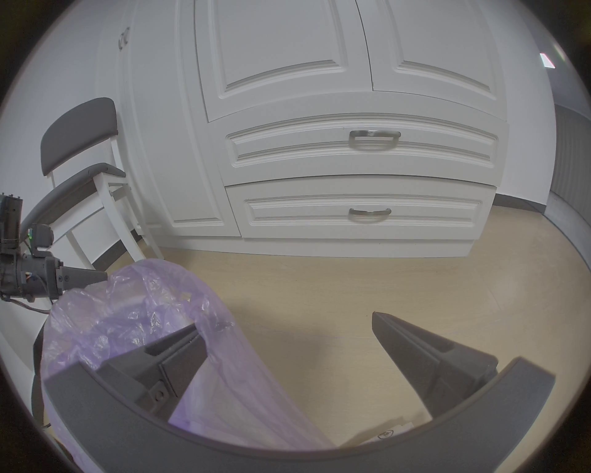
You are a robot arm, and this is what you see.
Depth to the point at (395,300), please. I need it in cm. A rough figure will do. 34 centimetres.
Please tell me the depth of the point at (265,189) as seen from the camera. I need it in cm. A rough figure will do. 41 centimetres.
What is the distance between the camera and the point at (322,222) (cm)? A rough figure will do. 44 centimetres.
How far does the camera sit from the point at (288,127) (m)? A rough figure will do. 0.31 metres.
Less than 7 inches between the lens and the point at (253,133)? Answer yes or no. No.
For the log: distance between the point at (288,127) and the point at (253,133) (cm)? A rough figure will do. 9 centimetres.
